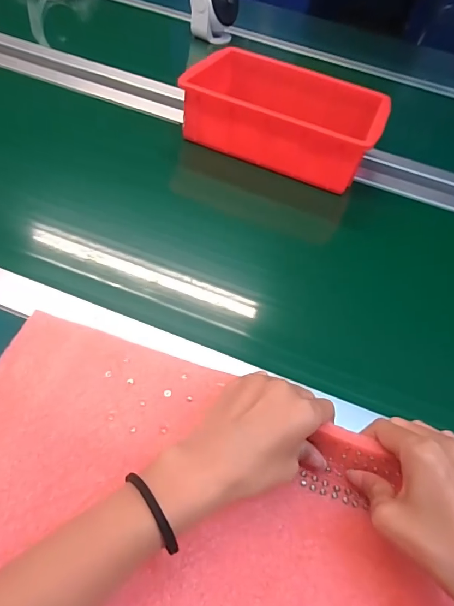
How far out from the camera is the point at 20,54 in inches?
31.13

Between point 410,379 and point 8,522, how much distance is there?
1.221 metres

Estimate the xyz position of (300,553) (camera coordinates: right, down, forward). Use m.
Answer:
(0.051, 0.173, 0.276)

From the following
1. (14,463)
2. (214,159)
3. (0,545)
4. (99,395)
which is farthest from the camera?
(214,159)

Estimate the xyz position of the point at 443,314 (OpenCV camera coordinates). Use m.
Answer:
(0.625, 0.032, 1.153)

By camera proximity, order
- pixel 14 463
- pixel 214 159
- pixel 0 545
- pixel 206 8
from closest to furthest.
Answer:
pixel 0 545
pixel 14 463
pixel 214 159
pixel 206 8

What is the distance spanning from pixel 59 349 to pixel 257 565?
230 millimetres

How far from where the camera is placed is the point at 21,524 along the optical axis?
0.264 metres

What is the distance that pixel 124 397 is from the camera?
1.085 ft

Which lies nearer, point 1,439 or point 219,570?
point 219,570

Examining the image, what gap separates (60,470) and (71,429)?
0.031m

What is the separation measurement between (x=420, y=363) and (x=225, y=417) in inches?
44.70

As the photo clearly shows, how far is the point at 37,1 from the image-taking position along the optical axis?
40.06 inches

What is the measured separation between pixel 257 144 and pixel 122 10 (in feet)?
2.622

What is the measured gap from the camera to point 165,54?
112.6cm

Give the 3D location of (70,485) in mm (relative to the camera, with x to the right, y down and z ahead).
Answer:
(-111, 130, 284)

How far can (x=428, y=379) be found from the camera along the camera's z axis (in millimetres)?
1211

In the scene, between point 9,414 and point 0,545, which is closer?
point 0,545

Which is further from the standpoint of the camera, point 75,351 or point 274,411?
point 75,351

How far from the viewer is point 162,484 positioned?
0.238 metres

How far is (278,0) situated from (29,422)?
103.35 inches

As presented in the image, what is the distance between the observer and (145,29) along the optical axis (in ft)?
3.606

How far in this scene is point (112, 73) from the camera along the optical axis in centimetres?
83.8
